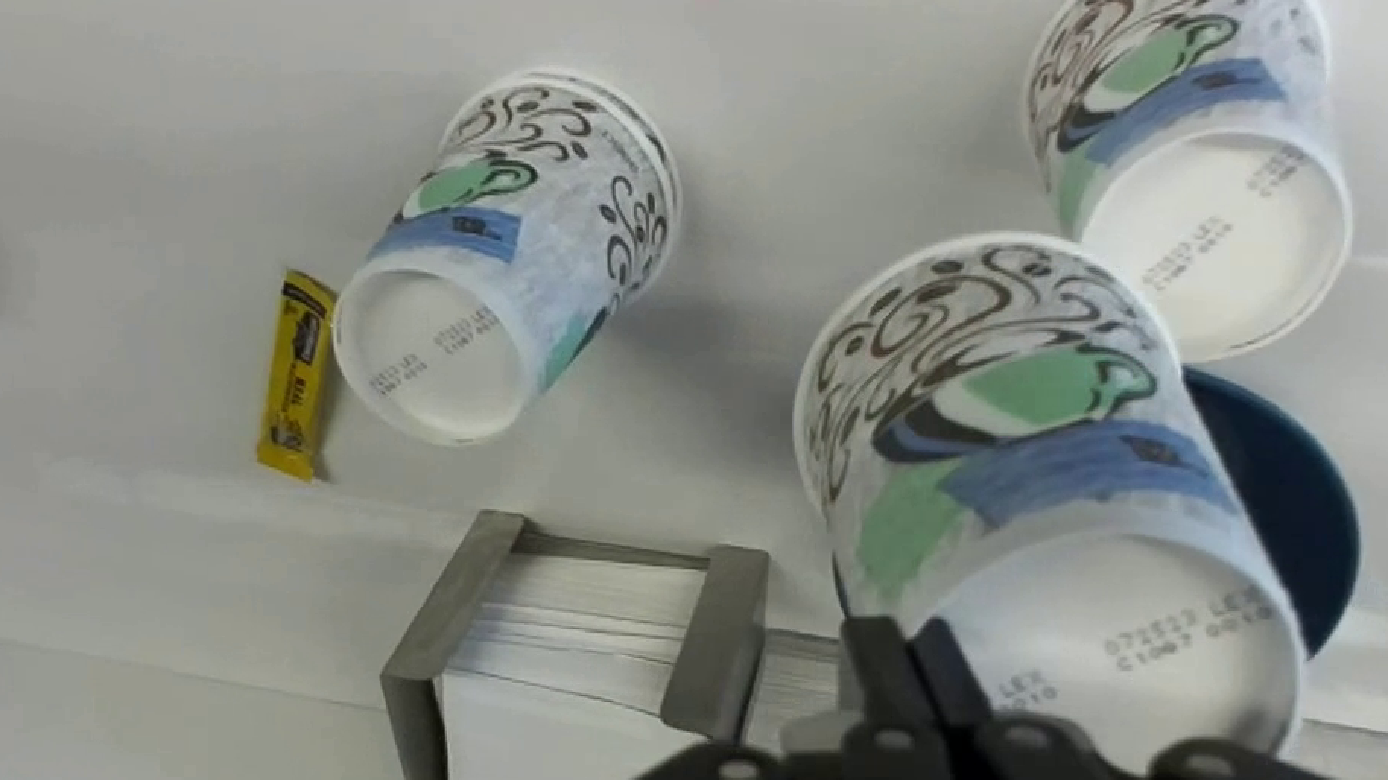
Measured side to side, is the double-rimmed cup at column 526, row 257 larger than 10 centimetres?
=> no
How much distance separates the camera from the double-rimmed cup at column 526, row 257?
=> roughly 31.9 centimetres
